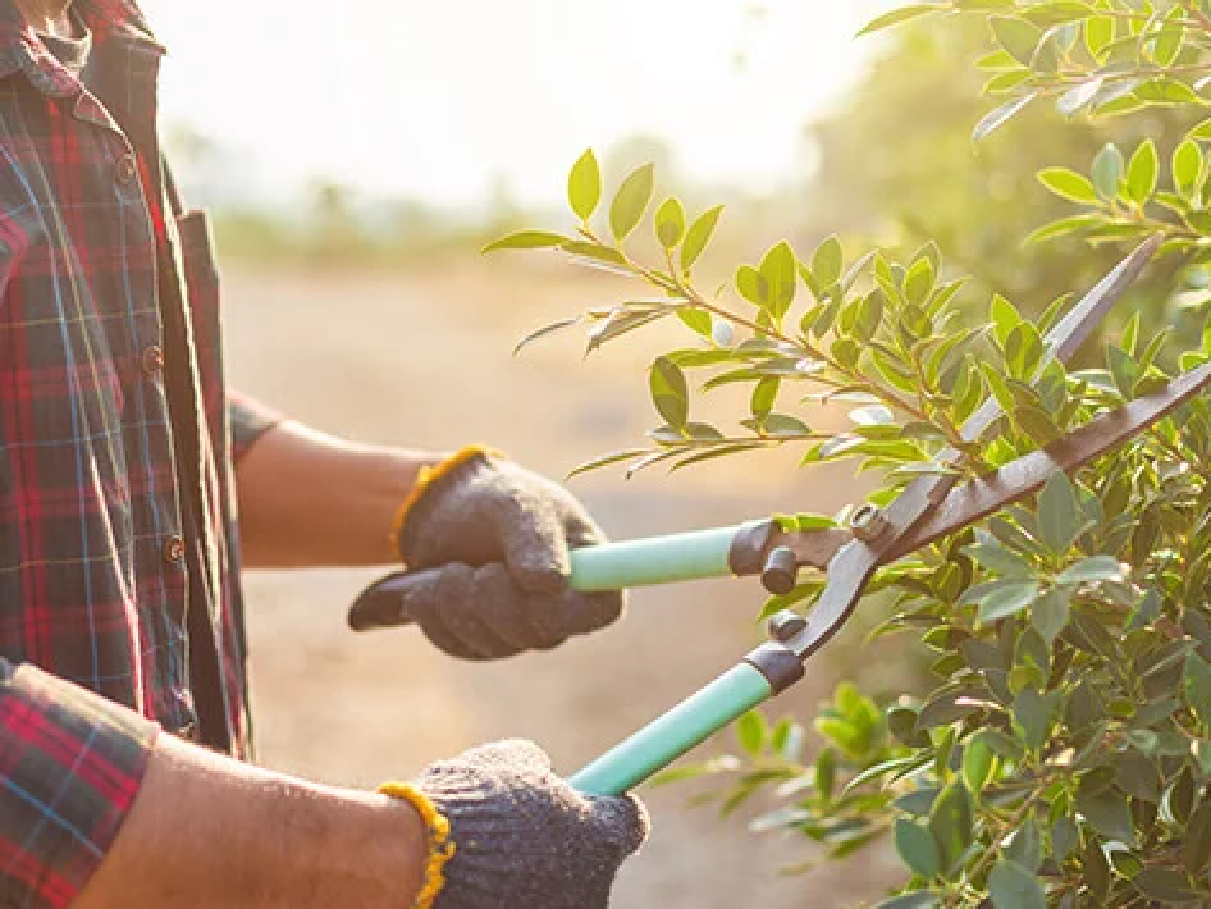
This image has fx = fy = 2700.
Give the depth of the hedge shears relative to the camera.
Approximately 1.38 metres.
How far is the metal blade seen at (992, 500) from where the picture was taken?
Approximately 1.28 metres.
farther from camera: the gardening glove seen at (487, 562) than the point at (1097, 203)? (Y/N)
Y.
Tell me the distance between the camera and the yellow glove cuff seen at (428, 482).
Approximately 1.68 metres.
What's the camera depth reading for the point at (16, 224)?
Approximately 1.29 metres.
